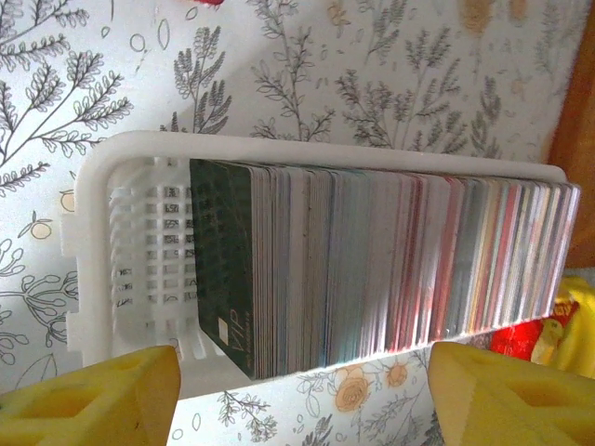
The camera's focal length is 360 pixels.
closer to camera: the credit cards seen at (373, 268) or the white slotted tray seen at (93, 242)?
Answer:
The white slotted tray.
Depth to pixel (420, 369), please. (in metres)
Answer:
0.275 m.
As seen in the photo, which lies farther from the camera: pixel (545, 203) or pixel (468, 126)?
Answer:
Pixel (468, 126).
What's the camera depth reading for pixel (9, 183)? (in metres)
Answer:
0.139 m.
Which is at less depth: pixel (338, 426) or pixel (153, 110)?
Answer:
Pixel (153, 110).
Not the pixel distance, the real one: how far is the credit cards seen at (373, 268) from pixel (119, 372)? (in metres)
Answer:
0.106 m.
